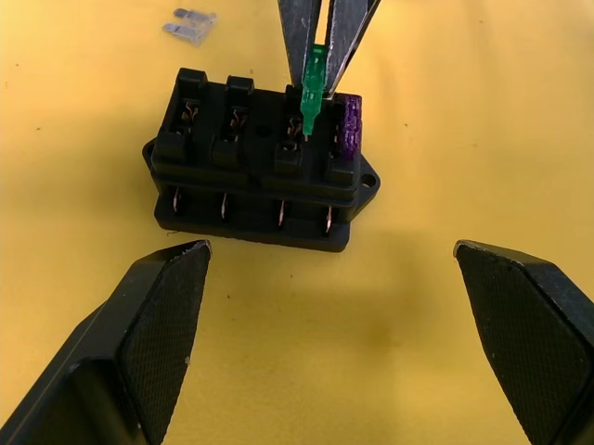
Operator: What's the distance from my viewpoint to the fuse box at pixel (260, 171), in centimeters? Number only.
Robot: 11
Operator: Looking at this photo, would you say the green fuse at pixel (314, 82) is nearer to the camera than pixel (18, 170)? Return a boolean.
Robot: True
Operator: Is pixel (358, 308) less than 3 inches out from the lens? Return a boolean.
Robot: False
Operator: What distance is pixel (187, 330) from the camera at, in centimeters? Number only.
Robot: 8
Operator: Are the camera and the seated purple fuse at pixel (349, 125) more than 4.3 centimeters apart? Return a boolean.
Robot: True
